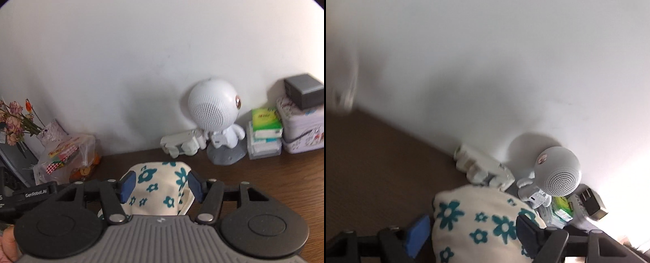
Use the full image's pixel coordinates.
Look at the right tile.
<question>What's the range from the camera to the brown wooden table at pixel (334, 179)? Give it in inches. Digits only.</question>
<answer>6.4</answer>
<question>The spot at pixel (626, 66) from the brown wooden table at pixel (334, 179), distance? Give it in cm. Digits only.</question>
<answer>42.7</answer>
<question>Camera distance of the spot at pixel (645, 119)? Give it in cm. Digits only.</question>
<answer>32.7</answer>
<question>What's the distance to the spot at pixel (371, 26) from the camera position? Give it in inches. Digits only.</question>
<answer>8.6</answer>
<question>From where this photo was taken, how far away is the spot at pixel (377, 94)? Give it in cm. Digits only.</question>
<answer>26.6</answer>
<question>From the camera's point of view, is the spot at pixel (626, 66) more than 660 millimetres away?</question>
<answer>No</answer>
